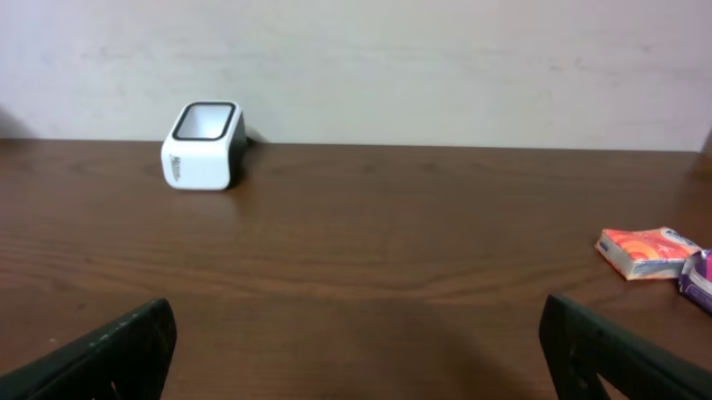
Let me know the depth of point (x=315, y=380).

About 255 millimetres.

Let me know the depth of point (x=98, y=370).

About 65 millimetres.

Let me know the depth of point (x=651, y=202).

About 456 millimetres.

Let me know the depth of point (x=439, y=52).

About 531 millimetres.

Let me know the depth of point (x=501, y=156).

About 569 millimetres.

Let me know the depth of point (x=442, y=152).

About 585 millimetres.

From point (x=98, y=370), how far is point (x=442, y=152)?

About 563 millimetres apart.

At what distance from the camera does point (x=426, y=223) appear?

About 417 millimetres from the camera.

